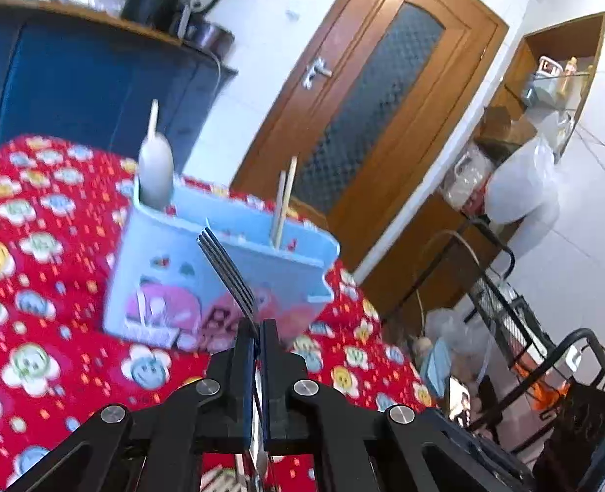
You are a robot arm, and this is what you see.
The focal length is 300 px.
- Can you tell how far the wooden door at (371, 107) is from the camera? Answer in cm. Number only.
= 141.1
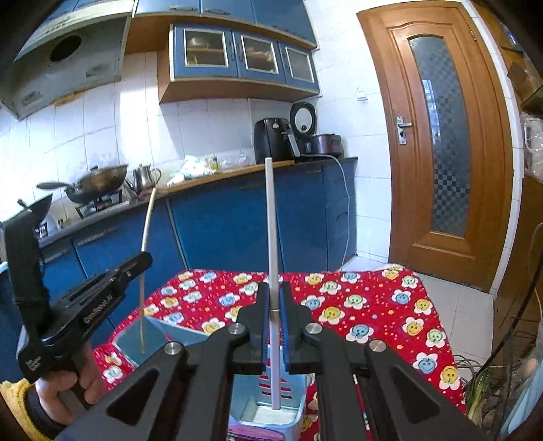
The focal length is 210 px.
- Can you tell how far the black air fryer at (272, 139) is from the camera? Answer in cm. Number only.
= 110.4
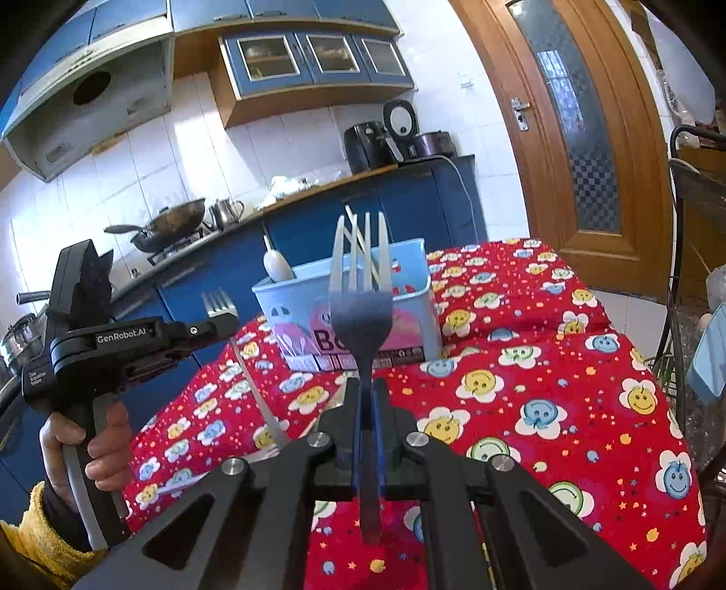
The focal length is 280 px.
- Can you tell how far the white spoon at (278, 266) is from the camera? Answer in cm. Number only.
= 32.5
